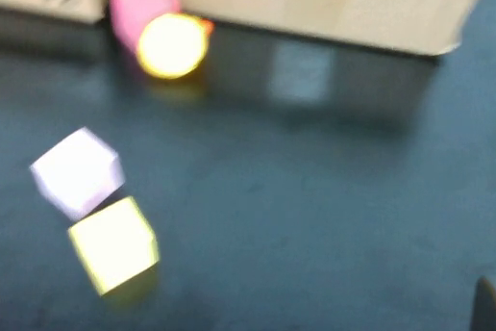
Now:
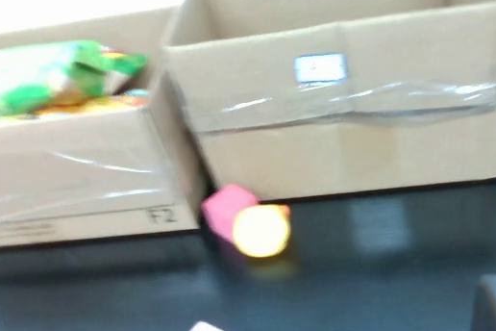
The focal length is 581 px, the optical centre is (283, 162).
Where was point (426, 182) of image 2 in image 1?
[365, 40]
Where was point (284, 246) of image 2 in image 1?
[193, 69]
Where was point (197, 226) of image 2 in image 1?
[101, 18]
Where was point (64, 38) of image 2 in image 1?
out of view
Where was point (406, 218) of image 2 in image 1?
[332, 74]
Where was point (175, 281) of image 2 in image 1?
[62, 74]
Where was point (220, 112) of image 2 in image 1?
out of view
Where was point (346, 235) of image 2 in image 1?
[265, 75]
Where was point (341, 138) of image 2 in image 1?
out of view
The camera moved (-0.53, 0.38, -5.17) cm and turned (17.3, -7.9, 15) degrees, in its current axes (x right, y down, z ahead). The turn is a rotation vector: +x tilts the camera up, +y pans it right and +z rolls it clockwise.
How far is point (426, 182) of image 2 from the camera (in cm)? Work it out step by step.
In image 1: (365, 40)
Lens distortion: small
Without the rotation = (365, 40) rotated by (-17.3, 7.9, -15) degrees = (434, 187)
Disparity in x = 434 - 426 = 8 px, too small to triangulate
Depth by eye ≈ 55.7 cm
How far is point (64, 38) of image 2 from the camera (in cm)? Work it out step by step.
In image 1: out of view, so can't triangulate
Depth by eye ≈ 67.5 cm
